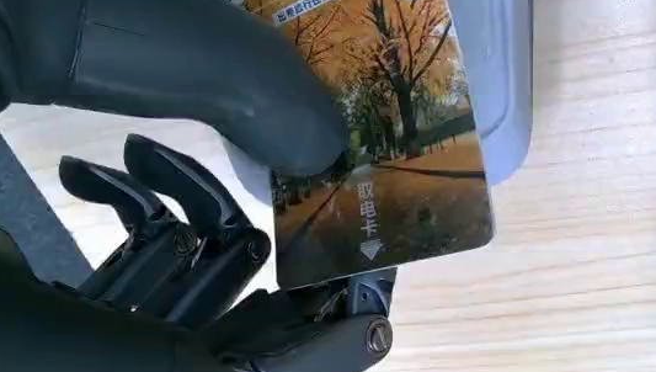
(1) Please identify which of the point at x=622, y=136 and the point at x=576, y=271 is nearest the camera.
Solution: The point at x=622, y=136, I think.
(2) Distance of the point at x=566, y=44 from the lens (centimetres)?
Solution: Roughly 14.9 centimeters from the viewpoint.
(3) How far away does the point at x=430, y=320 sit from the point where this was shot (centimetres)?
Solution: About 21.8 centimeters.
